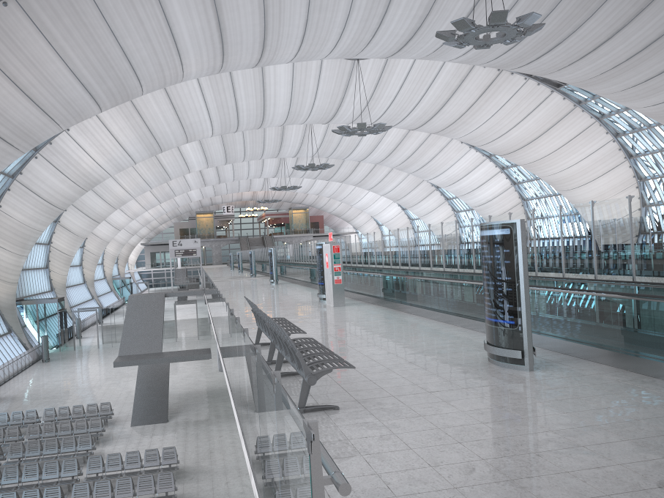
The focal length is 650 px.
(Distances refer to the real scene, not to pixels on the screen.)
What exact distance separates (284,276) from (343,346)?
89.8ft

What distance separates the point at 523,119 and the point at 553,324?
142 ft

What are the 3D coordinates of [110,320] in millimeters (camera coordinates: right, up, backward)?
(-17261, -5573, -50797)

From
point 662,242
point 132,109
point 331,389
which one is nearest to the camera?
point 331,389

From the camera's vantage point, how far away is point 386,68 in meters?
44.8

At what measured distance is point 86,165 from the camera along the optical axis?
145ft

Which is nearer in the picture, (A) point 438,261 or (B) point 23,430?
(A) point 438,261

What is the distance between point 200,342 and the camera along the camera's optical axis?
166 ft

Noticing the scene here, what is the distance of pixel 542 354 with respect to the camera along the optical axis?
914 cm

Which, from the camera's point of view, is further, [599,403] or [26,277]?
[26,277]

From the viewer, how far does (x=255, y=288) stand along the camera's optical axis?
103ft

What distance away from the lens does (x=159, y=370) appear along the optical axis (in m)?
30.4

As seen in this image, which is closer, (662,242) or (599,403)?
(599,403)

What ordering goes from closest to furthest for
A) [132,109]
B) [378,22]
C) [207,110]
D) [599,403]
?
1. [599,403]
2. [378,22]
3. [132,109]
4. [207,110]

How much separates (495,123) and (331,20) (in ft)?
80.8

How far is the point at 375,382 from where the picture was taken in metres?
7.88

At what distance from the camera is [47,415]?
26.2 m

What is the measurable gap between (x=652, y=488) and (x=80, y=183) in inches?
1828

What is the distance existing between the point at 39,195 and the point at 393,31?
26609 mm

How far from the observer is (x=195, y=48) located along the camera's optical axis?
94.9 ft

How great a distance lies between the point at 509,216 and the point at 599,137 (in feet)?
133

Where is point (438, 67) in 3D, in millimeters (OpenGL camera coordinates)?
(7392, 12614, -45095)

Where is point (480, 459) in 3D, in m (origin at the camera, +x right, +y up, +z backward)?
(1.12, -1.58, -4.89)
